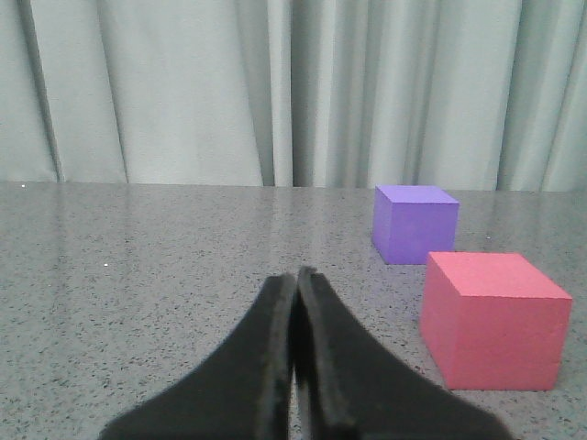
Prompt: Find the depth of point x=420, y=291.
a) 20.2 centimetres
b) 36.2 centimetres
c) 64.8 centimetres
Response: b

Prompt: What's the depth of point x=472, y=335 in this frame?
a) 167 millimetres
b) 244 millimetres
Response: b

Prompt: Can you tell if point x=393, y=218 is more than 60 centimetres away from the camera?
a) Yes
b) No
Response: b

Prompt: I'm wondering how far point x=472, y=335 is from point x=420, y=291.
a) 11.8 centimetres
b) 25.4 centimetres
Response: a

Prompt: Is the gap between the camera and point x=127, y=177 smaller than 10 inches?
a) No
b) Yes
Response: a

